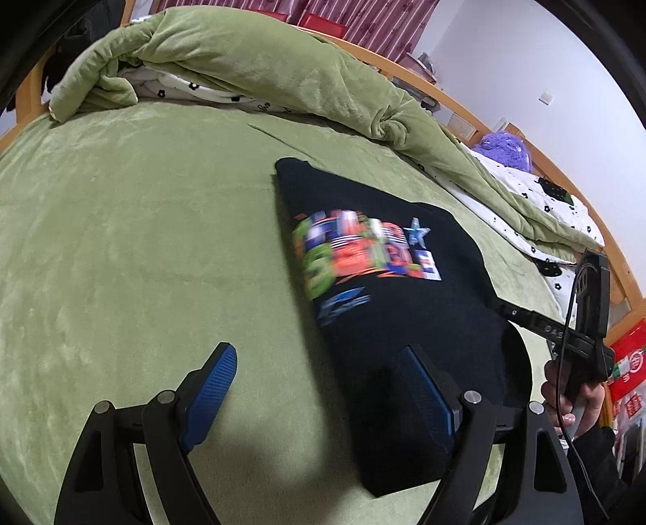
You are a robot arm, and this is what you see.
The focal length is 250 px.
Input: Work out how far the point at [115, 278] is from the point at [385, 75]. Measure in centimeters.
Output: 111.1 cm
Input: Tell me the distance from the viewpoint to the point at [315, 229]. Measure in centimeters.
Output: 22.5 cm
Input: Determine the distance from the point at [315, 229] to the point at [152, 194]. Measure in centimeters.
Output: 20.4 cm
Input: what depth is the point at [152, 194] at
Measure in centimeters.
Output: 23.4 cm
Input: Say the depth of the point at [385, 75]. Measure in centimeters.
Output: 73.2 cm
